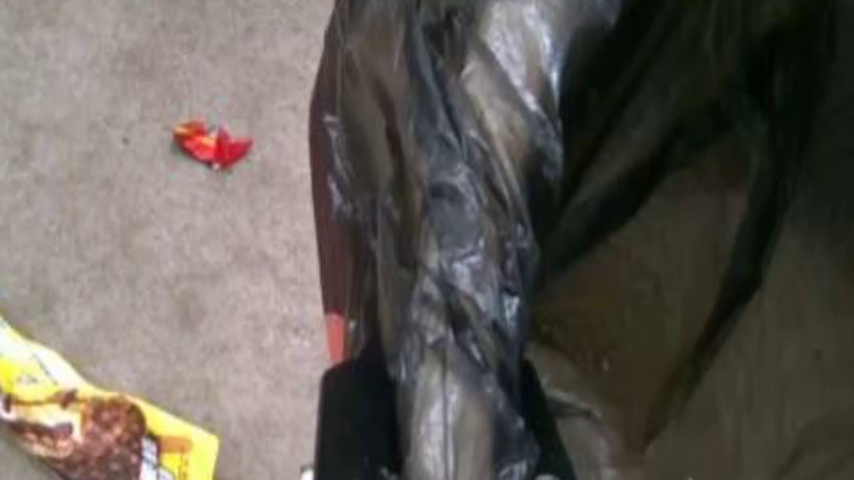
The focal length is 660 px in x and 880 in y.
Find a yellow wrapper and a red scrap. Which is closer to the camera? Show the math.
Yellow wrapper: pixel (73, 431), depth ≈ 43.6 cm
Red scrap: pixel (213, 144), depth ≈ 62.9 cm
Depths: 43.6 < 62.9
Answer: yellow wrapper
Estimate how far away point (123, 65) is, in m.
0.653
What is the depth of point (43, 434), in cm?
43.3
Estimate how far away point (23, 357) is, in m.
0.454
